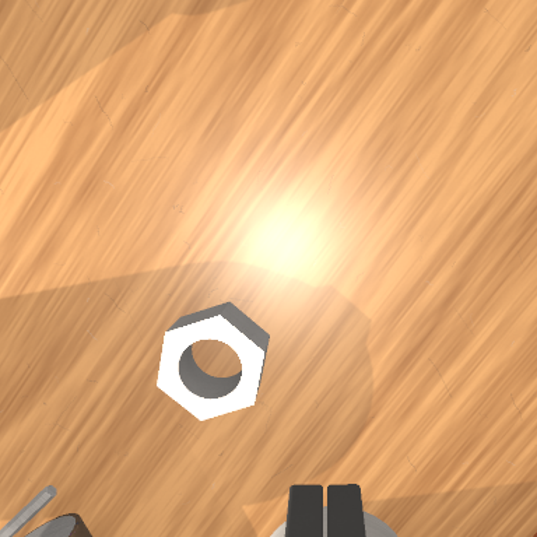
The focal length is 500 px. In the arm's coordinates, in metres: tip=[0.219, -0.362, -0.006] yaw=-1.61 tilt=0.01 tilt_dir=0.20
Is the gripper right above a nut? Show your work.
Nut: pixel (197, 382)
Spot straight below the gripper: (324, 389)
Gap right in the picture ~ -0.042 m
Gap up in the picture ~ 0.007 m
Picture right, in the arm's axes = (cos(yaw), sin(yaw)) = (cos(-1.61), sin(-1.61)) = (-0.039, -0.999)
Picture up, in the arm's axes = (-sin(yaw), cos(yaw)) = (0.999, -0.039)
Move = gap right * picture right + gap up * picture up = -0.042 * (-0.039, -0.999) + 0.007 * (0.999, -0.039) = (0.009, 0.042) m
Target = tip + move = (0.219, -0.362) + (0.009, 0.042) = (0.228, -0.320) m
Length of the move = sqrt(0.009**2 + 0.042**2) = 0.043 m
Lined up (within 0.02 m)? 0.043 >= 0.02, so no
